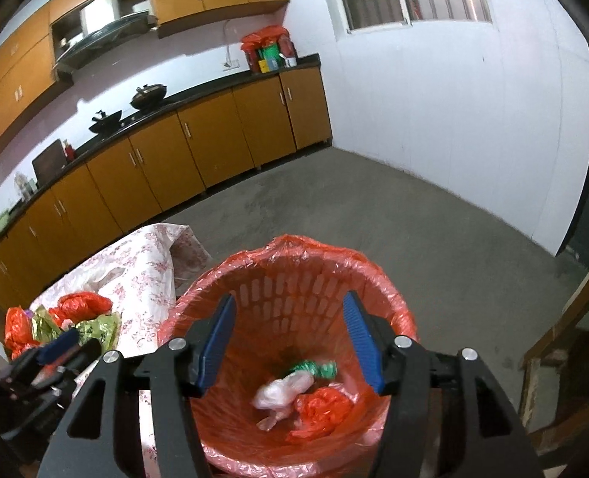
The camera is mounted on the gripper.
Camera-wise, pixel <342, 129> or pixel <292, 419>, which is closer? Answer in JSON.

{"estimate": "pixel <292, 419>"}

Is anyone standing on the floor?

No, nobody is there.

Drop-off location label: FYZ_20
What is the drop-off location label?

The drop-off location label is FYZ_20.

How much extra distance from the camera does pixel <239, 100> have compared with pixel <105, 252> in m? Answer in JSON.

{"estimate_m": 1.02}

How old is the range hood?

Can't tell from the photo.

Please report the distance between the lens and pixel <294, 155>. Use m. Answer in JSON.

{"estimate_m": 2.00}

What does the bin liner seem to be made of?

It seems to be made of thin plastic.

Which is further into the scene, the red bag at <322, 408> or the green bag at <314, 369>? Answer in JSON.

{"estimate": "green bag"}

